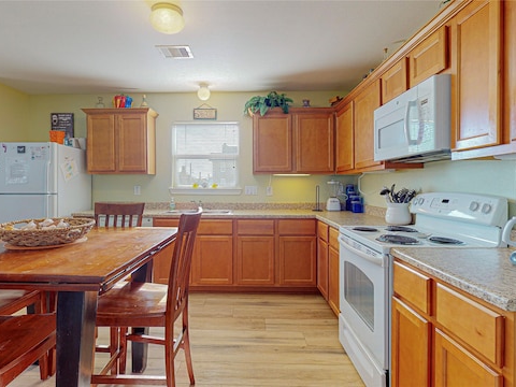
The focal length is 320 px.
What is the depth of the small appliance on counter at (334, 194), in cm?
392.9
